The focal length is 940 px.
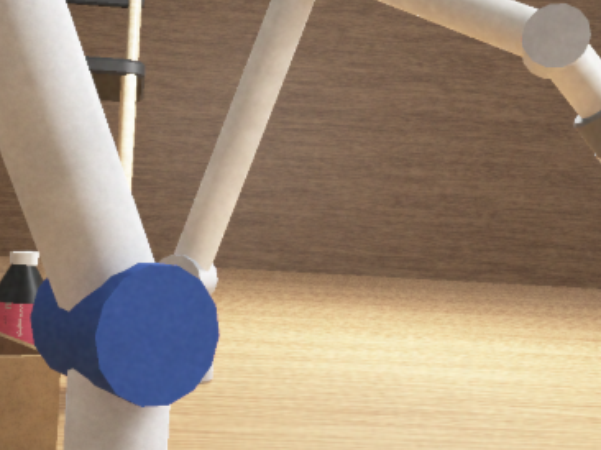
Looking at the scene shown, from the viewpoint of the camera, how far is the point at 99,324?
36.6 cm

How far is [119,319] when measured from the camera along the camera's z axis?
371 mm

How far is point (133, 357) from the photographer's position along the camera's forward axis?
37.6cm

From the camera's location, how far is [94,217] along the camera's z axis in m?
0.374

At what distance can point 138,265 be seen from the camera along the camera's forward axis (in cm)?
38.4
